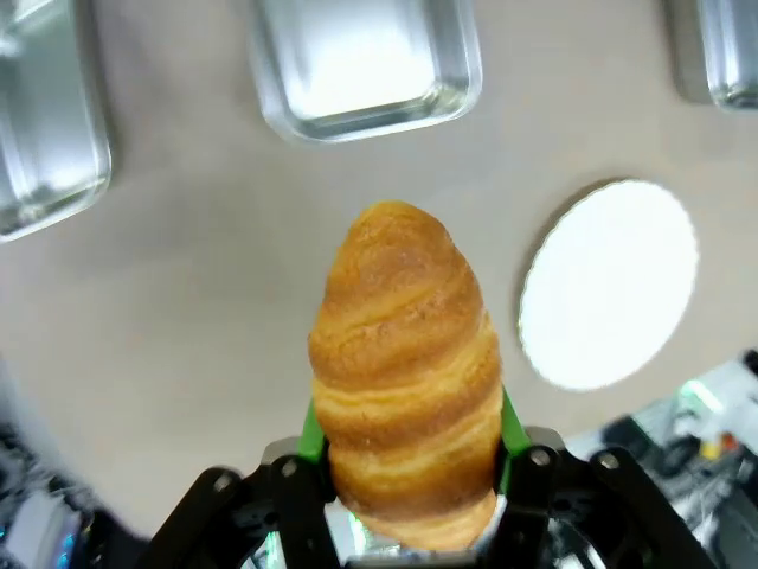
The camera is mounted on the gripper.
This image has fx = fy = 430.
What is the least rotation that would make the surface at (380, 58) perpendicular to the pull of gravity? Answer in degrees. 0 deg
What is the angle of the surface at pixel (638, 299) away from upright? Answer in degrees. 88 deg
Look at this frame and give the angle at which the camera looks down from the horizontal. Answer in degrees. 65 deg
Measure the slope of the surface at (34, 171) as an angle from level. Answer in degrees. 3 deg
